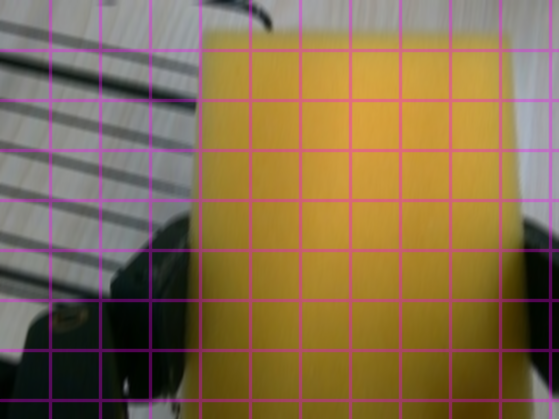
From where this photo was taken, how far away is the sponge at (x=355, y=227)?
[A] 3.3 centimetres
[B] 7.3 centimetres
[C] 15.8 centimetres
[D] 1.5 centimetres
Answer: B
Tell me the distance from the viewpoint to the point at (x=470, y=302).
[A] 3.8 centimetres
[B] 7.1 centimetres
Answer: B
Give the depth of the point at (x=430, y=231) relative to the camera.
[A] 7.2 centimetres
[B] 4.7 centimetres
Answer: A
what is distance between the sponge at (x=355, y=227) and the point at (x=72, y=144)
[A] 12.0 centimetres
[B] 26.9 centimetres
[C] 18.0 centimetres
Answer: C
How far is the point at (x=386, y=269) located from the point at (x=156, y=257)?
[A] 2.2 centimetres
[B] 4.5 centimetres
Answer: B
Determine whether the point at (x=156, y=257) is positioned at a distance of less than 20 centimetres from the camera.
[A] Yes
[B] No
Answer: A
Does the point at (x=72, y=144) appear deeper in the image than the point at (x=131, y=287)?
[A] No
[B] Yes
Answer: B
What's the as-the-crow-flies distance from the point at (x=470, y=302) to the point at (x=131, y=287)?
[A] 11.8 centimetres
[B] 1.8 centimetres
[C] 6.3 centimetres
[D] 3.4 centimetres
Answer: C
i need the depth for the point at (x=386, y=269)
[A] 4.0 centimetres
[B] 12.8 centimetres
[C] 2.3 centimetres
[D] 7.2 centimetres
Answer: D
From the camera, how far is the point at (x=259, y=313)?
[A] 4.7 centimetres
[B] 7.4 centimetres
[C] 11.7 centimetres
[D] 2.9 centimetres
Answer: B
